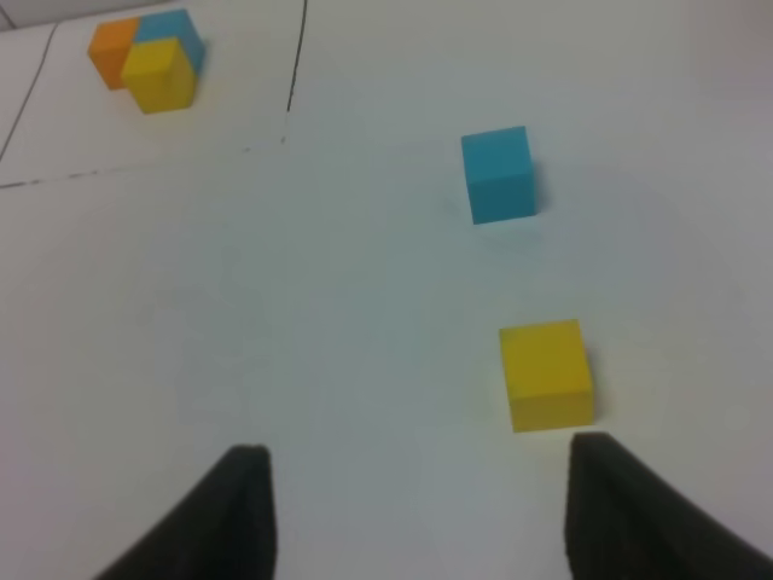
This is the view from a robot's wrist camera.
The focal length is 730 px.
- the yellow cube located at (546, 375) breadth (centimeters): 4.0
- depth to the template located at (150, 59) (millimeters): 554
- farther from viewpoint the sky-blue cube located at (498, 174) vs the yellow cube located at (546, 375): sky-blue cube
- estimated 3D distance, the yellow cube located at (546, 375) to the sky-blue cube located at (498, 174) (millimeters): 134
